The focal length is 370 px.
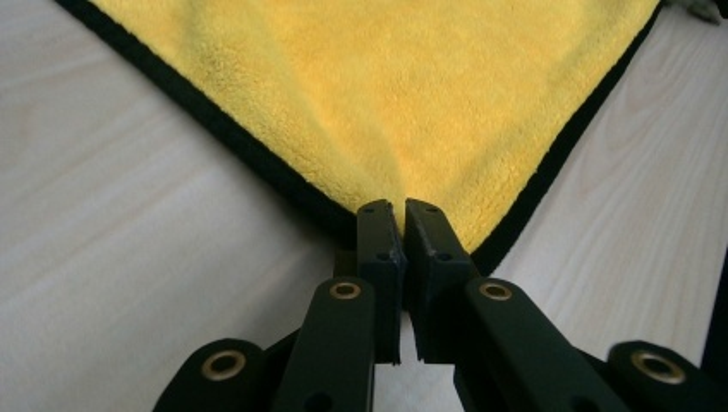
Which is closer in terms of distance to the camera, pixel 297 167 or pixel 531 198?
pixel 297 167

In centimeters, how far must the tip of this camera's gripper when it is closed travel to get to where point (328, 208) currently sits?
2.6

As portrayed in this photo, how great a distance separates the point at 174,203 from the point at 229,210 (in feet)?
0.063

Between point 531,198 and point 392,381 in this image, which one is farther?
point 531,198

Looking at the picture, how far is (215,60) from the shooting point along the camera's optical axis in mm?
157

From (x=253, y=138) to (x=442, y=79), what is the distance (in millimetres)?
101

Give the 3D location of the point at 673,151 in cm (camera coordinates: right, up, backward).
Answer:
(17.2, 3.0, -20.5)

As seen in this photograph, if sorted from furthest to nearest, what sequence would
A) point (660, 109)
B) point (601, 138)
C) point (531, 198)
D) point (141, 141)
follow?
point (660, 109) → point (601, 138) → point (531, 198) → point (141, 141)

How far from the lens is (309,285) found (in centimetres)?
12.9

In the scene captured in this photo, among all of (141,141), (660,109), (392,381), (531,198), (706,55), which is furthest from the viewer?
(706,55)

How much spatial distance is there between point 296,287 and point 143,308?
0.047 m

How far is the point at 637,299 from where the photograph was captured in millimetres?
152

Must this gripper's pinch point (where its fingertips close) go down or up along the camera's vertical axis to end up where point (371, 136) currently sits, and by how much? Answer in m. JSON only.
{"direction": "up", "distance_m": 0.037}

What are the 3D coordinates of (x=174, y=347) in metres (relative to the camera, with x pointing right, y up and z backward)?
(-0.057, -0.043, -0.111)

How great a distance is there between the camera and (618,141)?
20.0 centimetres

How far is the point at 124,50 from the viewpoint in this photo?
15.9 cm

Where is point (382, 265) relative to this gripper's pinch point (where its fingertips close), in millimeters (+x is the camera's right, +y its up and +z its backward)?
(-6, -5, 35)

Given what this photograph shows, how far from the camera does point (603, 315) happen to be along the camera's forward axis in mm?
146

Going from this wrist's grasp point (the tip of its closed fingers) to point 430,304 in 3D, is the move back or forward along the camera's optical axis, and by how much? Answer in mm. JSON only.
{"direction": "back", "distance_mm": 34}

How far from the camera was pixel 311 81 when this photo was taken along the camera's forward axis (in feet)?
0.547

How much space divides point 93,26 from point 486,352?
0.661 feet

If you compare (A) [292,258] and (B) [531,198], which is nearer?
(A) [292,258]

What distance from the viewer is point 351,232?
12.3 centimetres

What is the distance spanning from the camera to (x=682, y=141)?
21.1cm

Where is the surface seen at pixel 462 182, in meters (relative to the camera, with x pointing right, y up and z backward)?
(0.042, 0.010, -0.159)

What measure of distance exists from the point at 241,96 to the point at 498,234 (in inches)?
4.63

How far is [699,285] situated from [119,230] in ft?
0.768
